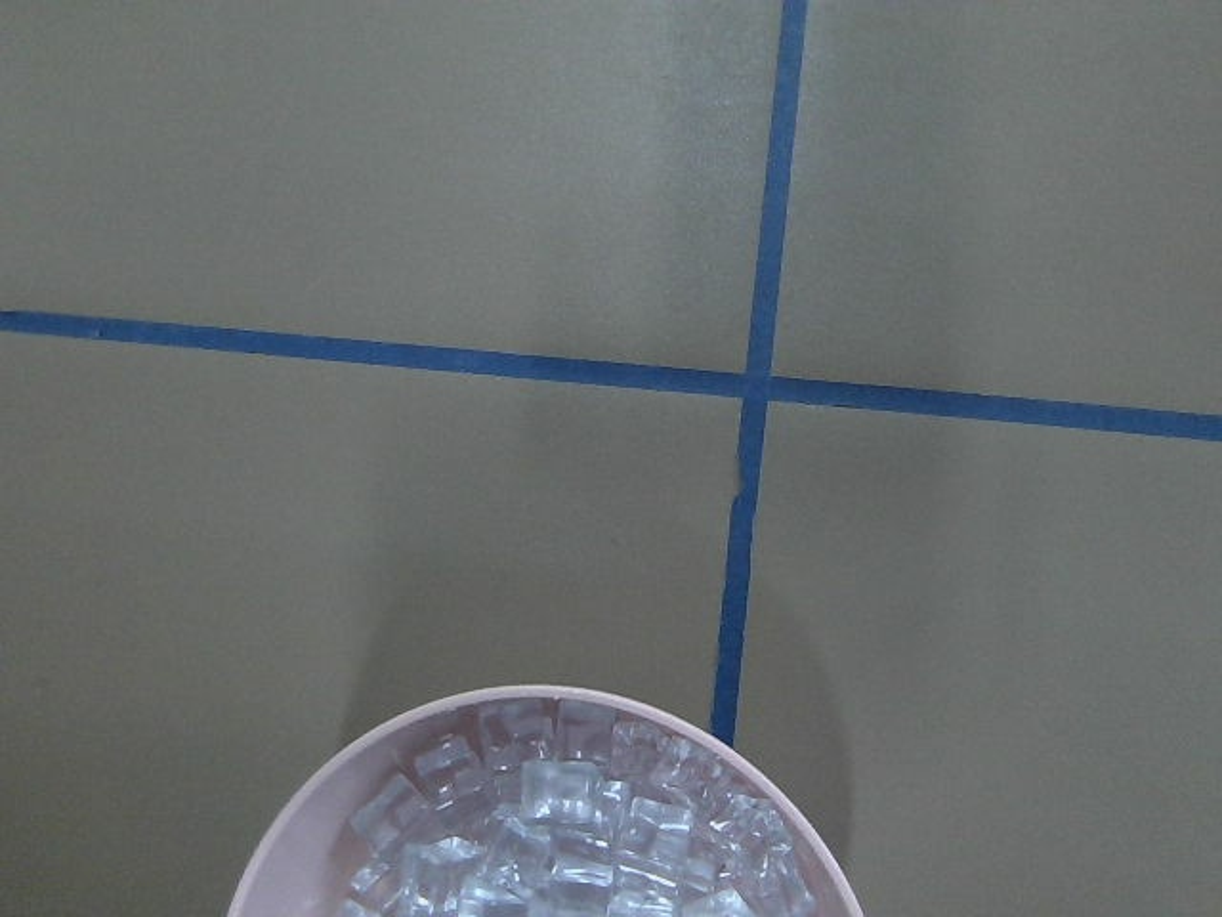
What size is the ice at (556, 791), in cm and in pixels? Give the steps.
Real size ~ 2.4 cm
Endpoints: (523, 790), (597, 794)
Size in pixels = sqrt((597 - 523)**2 + (794 - 790)**2) = 74 px
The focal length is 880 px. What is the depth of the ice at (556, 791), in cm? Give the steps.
Depth = focal length * real size / size in pixels = 880 * 2.4 / 74 = 28.5 cm
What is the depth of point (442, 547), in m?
0.37
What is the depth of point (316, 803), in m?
0.28
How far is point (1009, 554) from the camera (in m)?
0.35
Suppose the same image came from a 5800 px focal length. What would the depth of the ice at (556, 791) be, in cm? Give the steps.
Depth = focal length * real size / size in pixels = 5800 * 2.4 / 74 = 188.1 cm
